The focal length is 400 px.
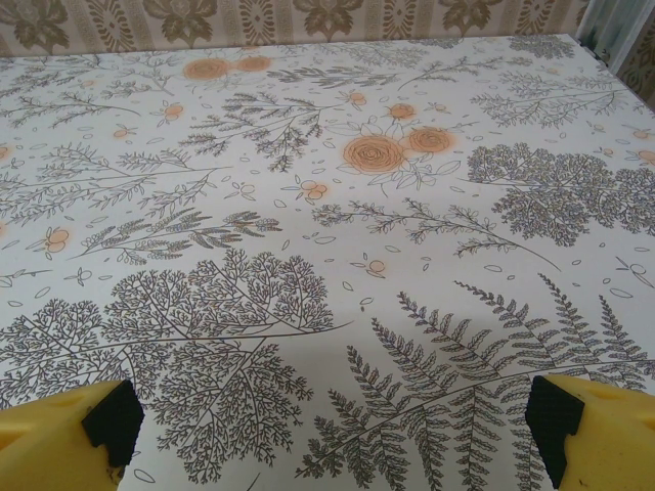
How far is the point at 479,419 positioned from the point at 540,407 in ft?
0.240

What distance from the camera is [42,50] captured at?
1.285ft

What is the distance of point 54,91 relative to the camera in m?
0.322

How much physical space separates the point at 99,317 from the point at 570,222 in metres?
0.251

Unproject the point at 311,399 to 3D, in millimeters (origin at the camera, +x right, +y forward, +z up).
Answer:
(-8, 161, -62)

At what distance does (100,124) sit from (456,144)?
0.840 feet

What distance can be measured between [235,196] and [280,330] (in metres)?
0.095

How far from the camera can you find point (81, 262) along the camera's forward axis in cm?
20.8

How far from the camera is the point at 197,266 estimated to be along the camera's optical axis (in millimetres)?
206

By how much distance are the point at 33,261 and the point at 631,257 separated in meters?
0.314

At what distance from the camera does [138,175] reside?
0.252 metres

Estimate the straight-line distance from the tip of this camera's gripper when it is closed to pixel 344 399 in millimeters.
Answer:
73

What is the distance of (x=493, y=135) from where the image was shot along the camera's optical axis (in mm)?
277

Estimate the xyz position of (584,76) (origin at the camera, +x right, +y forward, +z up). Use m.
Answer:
(0.213, 0.330, 0.141)

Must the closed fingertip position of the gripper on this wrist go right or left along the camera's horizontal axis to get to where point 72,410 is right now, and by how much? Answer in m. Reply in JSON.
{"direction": "left", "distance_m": 0.049}

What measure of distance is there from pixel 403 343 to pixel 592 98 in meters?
0.267

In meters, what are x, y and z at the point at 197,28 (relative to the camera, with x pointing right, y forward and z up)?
(-0.132, 0.390, 0.214)

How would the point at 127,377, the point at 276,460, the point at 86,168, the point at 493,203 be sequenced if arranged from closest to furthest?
1. the point at 276,460
2. the point at 127,377
3. the point at 493,203
4. the point at 86,168

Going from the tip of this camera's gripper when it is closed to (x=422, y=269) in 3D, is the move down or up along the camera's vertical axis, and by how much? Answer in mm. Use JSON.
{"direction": "up", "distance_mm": 23}

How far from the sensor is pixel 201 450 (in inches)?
5.87

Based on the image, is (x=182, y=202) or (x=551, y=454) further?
(x=182, y=202)

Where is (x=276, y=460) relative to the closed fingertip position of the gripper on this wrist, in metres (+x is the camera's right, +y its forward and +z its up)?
(-0.021, 0.053, -0.044)

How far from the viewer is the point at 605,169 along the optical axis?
0.253 m

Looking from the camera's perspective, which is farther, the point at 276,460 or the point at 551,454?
the point at 276,460

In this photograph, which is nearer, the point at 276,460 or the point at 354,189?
the point at 276,460

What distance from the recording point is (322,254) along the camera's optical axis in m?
0.210

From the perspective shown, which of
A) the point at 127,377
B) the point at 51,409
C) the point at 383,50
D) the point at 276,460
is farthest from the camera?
the point at 383,50
